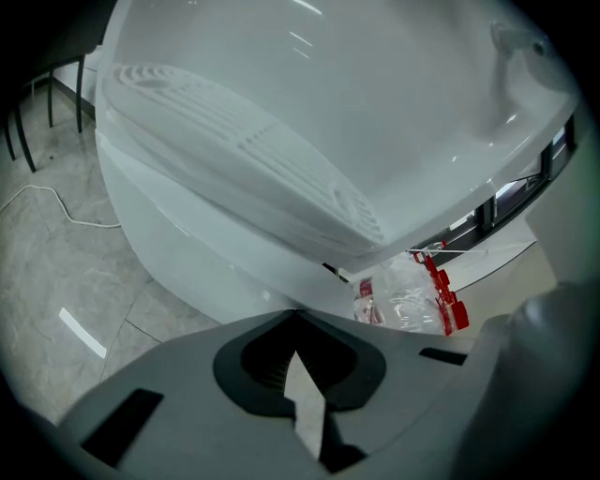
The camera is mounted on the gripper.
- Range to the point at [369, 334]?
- ~62mm
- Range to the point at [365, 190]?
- ~101mm
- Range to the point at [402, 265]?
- ~451mm
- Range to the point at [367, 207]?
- ~99mm
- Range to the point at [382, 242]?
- ~97mm
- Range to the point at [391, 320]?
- ~277mm
